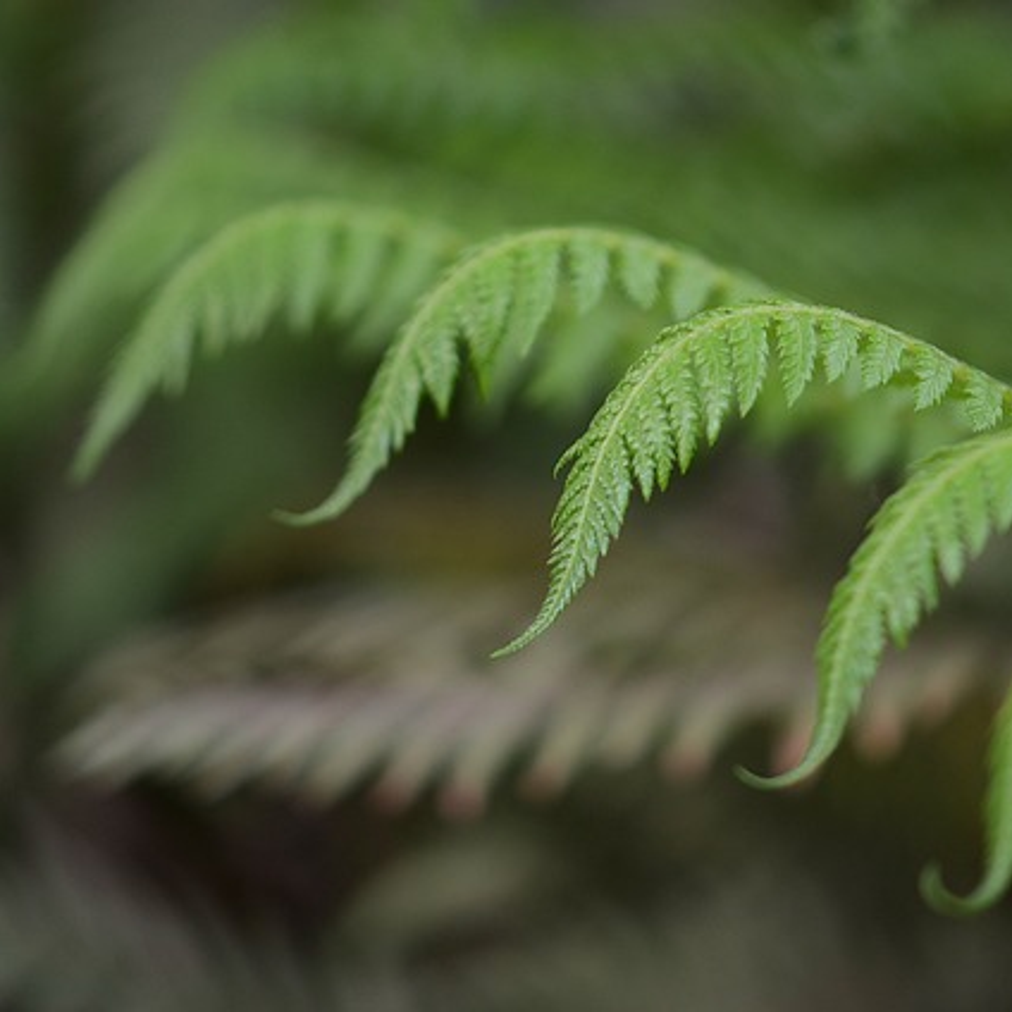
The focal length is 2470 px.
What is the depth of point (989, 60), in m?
0.589
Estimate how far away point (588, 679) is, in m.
0.546
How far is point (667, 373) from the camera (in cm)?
34.8
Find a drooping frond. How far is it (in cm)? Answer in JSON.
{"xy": [726, 387], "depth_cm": 35.1}
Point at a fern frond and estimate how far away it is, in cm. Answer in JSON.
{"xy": [464, 712], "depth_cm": 54.0}
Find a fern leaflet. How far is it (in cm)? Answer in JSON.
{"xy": [516, 318], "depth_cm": 39.0}
